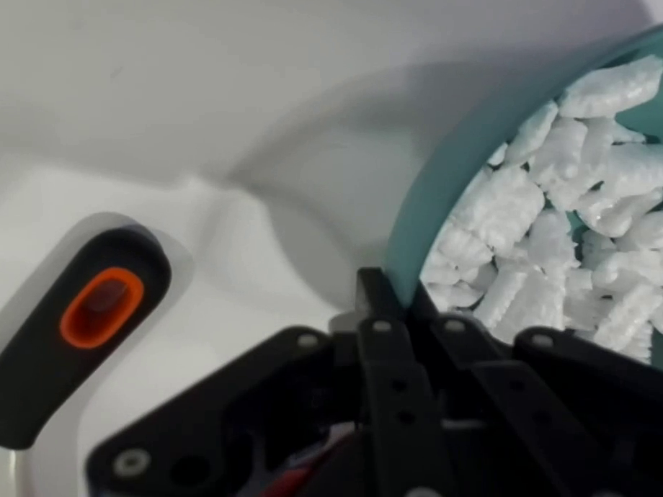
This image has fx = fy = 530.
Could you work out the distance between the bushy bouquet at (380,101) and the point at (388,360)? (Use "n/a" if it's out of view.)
n/a

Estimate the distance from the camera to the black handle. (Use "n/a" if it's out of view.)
0.199 metres.

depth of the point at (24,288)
0.213 metres.

